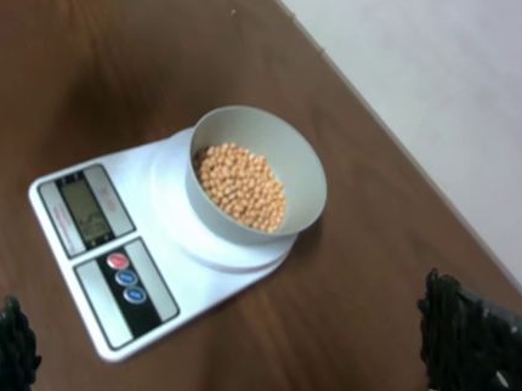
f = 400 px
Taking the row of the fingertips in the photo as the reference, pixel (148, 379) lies below it.
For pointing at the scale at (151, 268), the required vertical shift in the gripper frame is down.
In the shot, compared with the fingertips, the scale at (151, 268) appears higher.
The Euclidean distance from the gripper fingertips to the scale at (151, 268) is 8.4 inches.
